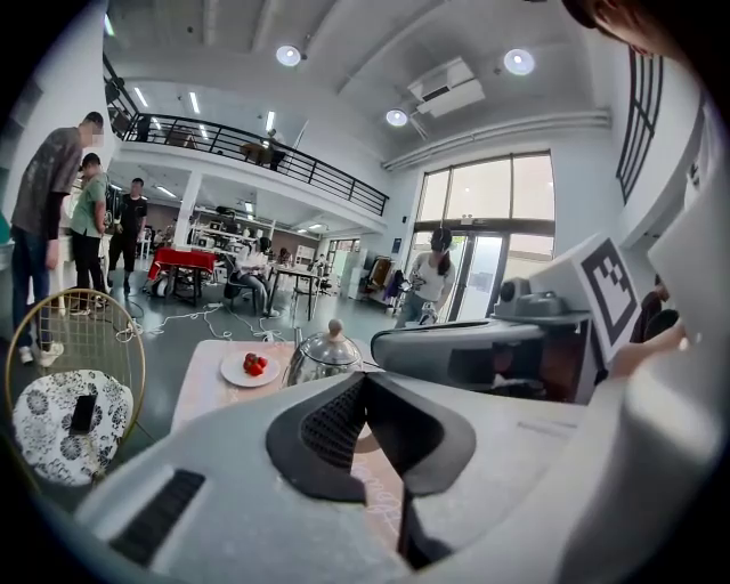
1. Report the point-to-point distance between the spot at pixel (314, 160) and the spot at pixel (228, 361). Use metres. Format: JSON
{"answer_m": 5.23}
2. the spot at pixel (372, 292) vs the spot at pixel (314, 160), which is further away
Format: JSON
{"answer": "spot at pixel (372, 292)"}
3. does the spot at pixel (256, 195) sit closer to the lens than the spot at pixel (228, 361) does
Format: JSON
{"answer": false}
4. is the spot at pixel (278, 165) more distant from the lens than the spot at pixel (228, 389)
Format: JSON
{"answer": true}
